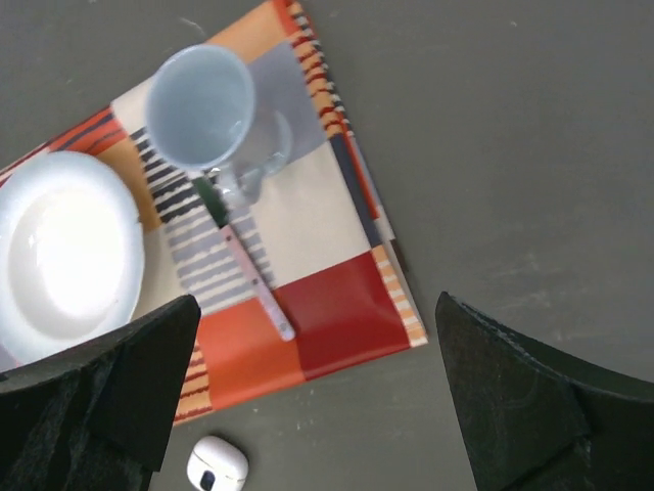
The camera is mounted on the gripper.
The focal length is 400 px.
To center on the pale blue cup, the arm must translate left.
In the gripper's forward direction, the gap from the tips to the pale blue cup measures 7.7 in.
